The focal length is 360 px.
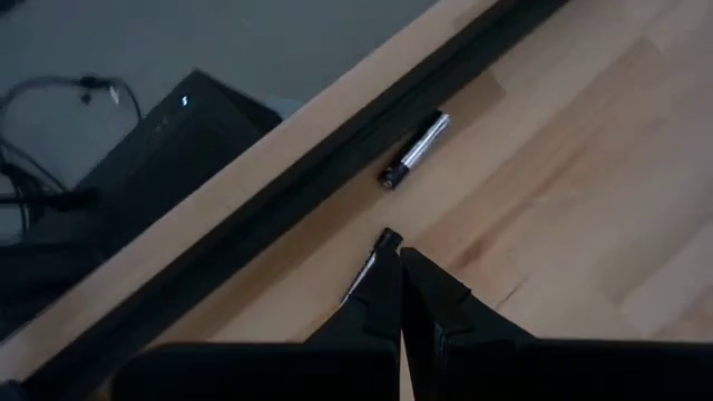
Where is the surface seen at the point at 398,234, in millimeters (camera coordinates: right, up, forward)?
(19, -15, 171)

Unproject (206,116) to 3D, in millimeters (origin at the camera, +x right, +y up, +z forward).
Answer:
(-218, 125, 515)

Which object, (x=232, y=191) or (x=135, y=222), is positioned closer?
(x=232, y=191)

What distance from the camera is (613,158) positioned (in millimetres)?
181

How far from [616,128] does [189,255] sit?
21.4 cm

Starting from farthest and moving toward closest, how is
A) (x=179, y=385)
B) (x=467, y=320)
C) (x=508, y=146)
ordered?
(x=508, y=146) → (x=467, y=320) → (x=179, y=385)

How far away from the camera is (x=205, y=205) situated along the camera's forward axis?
16.9cm

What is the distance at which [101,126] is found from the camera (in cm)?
98.4

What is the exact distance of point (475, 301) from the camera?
7.1cm

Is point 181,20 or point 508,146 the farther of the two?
point 181,20

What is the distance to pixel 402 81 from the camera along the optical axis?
159mm

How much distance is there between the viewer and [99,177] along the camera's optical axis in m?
0.508

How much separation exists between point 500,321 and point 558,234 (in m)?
0.136

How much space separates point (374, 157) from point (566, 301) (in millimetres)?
118

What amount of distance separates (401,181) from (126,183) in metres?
0.482

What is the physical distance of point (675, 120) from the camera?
0.602 ft

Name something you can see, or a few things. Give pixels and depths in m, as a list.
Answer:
- silvery battery [414, 147]: 0.169 m

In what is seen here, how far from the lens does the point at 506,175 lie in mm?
178
